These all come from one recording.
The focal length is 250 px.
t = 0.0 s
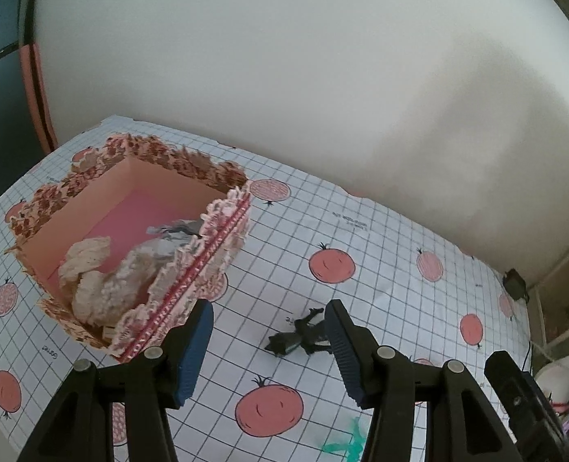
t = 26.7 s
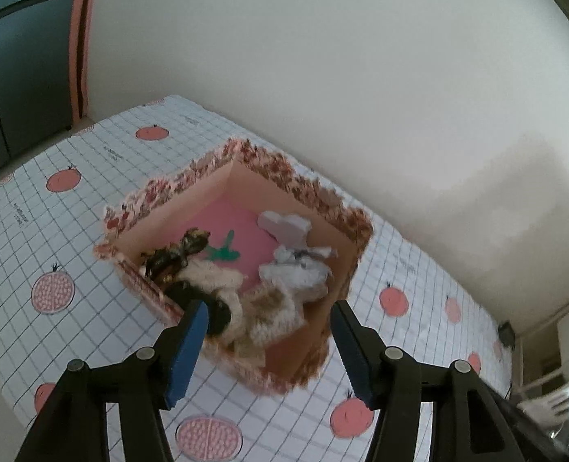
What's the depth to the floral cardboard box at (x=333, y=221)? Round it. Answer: ~34 cm
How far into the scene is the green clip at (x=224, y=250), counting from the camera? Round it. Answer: ~33 cm
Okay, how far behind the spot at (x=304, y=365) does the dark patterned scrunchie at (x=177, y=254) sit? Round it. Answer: ~6 cm
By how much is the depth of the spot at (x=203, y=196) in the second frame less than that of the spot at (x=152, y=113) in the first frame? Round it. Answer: 27 cm
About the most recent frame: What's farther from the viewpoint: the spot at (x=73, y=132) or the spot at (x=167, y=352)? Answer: the spot at (x=73, y=132)
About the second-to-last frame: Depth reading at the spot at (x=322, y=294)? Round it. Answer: ~33 cm
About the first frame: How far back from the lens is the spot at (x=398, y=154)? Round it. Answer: ~46 cm
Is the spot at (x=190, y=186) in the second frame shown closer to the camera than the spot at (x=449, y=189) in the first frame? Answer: yes
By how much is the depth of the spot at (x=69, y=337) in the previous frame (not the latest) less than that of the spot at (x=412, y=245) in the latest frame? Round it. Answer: 32 cm
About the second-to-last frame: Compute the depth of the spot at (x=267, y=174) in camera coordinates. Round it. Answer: ~47 cm
